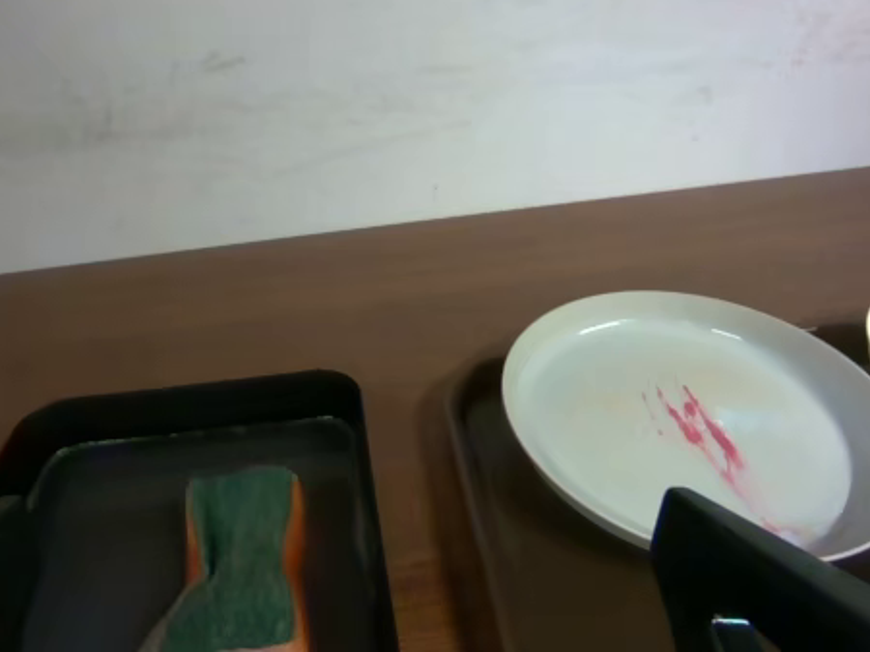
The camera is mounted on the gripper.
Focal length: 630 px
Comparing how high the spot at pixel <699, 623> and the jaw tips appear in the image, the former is lower.
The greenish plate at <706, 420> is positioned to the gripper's right.
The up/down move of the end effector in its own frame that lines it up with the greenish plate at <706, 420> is 13.0 centimetres down.
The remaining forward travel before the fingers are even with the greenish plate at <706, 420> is 20.2 centimetres.
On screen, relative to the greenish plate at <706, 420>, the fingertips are lower.
